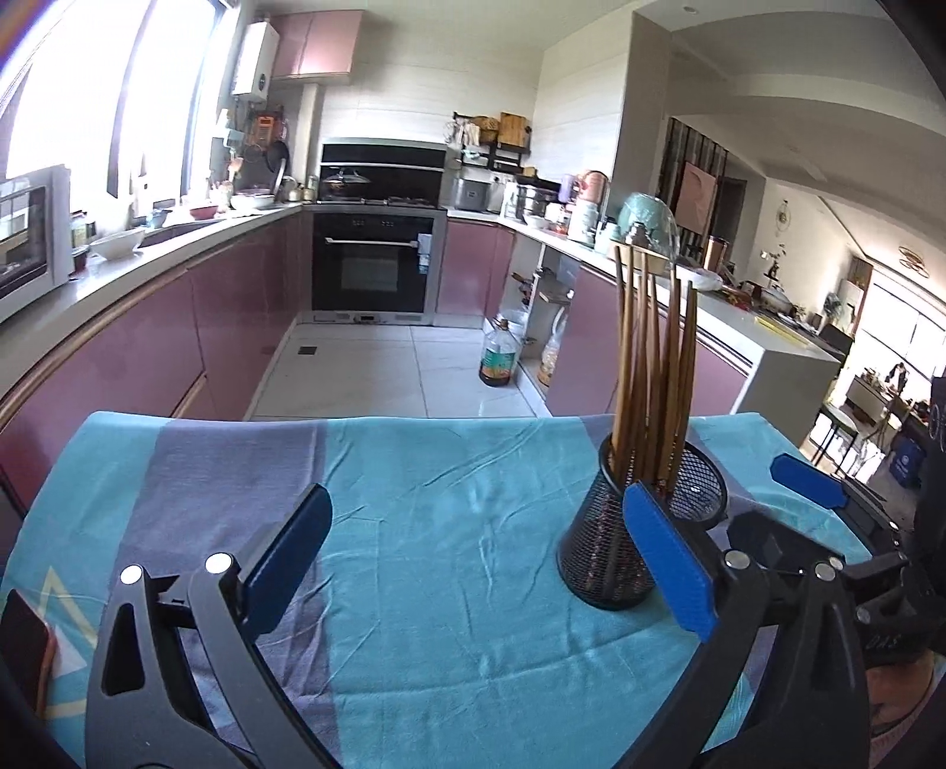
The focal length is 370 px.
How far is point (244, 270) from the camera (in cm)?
111.3
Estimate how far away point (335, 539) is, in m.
0.214
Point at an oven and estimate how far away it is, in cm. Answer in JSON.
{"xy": [376, 257], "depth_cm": 205.6}
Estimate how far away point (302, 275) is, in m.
1.983
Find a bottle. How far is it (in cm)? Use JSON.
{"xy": [501, 348], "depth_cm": 175.2}
